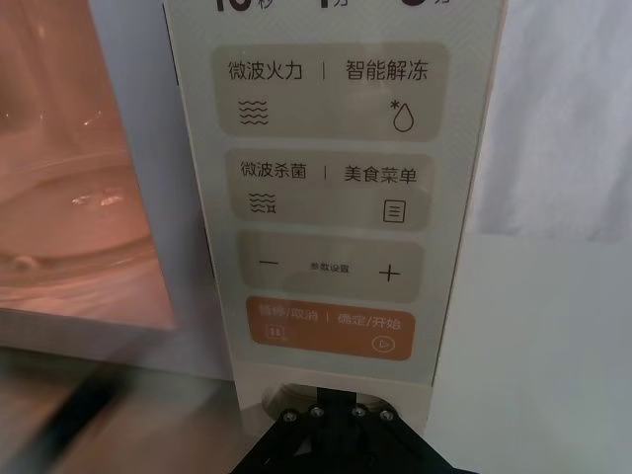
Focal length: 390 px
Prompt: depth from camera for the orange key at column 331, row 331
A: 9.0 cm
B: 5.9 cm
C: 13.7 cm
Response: C: 13.7 cm

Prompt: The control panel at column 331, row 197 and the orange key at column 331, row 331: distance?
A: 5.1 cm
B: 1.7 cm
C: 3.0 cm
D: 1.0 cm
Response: A: 5.1 cm

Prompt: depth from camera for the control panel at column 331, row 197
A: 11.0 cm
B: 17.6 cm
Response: A: 11.0 cm

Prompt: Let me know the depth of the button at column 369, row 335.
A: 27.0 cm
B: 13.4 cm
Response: B: 13.4 cm

